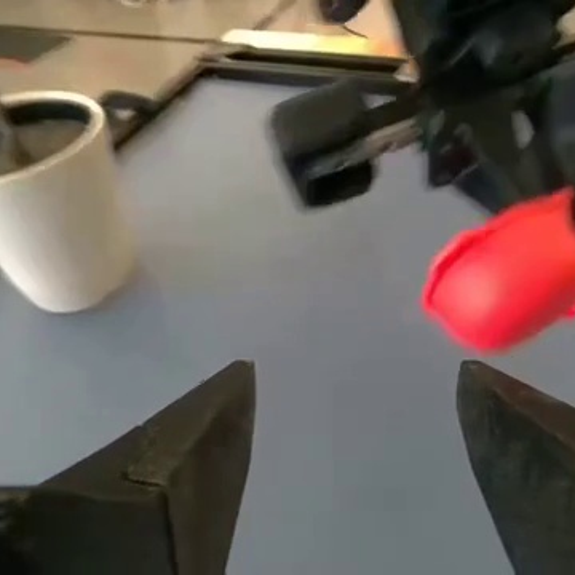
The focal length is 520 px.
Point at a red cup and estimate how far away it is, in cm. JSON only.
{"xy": [510, 281], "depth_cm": 17.4}
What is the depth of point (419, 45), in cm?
19.9
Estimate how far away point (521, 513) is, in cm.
8.1
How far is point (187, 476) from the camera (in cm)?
6.6
